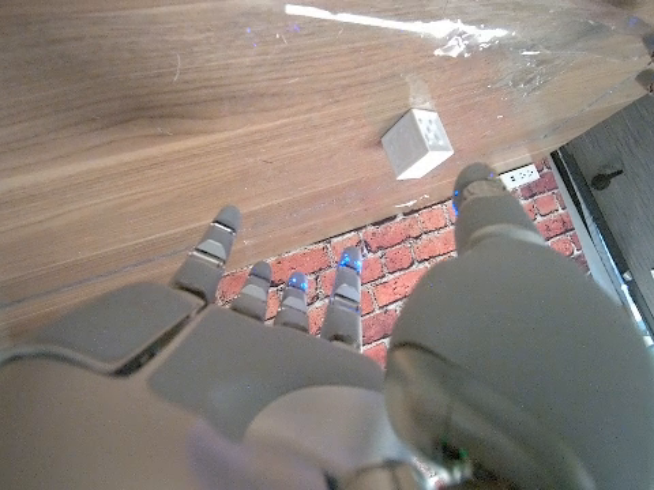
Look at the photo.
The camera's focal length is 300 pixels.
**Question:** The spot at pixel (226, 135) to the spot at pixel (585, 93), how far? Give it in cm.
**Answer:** 60.0

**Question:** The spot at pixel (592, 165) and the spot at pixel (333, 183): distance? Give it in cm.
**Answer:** 207.8

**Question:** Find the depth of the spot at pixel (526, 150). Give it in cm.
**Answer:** 74.9

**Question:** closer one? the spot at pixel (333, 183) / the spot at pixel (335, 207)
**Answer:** spot at pixel (333, 183)

